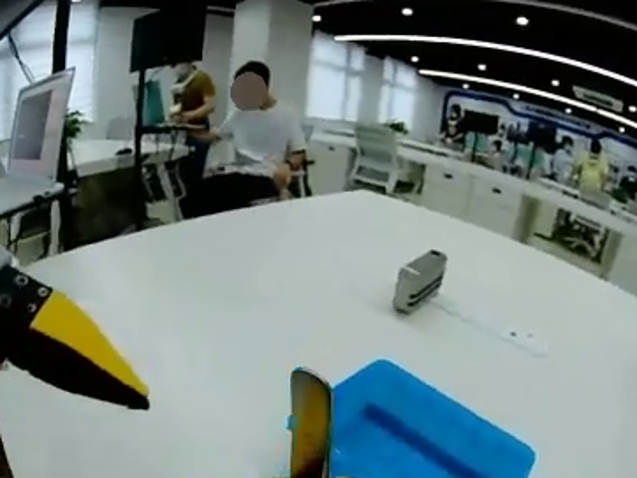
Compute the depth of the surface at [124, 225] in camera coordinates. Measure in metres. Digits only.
2.333
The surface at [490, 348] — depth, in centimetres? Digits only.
44.6
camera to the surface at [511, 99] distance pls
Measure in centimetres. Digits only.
550.1
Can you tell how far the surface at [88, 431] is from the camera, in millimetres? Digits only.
248
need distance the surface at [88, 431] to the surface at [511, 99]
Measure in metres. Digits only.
6.856
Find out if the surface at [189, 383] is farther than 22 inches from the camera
no
